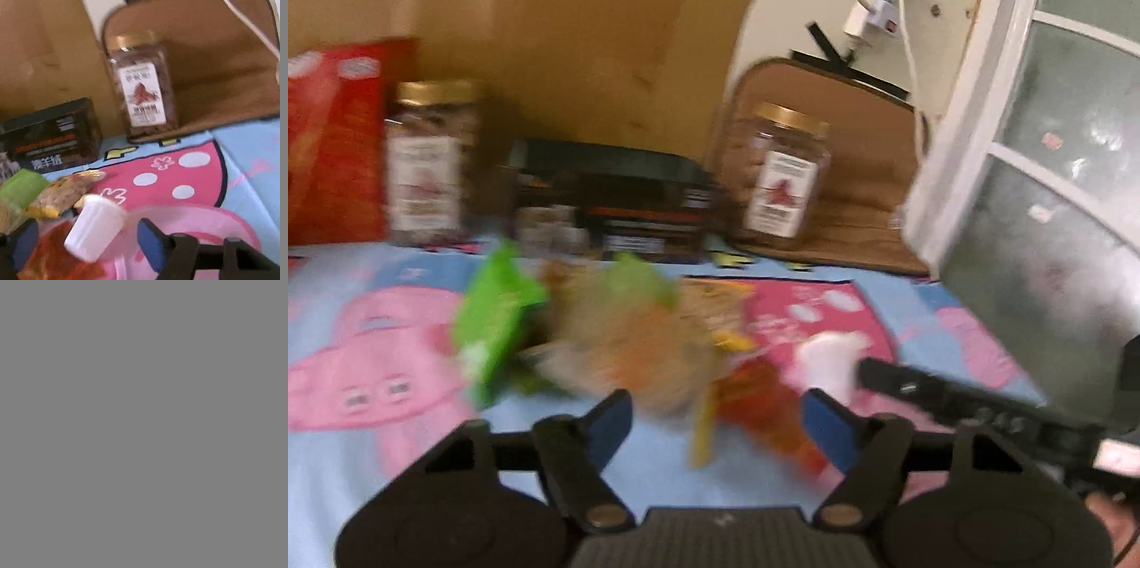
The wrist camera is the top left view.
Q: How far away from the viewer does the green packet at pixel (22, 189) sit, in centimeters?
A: 28.7 cm.
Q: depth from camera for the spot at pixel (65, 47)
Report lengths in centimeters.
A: 46.0 cm.
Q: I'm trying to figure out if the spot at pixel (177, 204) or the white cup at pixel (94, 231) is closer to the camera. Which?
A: The white cup at pixel (94, 231).
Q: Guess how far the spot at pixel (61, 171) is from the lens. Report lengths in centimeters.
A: 36.3 cm.
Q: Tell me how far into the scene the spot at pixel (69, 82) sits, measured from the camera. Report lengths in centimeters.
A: 48.9 cm.
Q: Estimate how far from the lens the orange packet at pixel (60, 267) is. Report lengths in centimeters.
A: 17.5 cm.
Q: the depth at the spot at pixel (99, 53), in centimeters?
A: 47.1 cm.
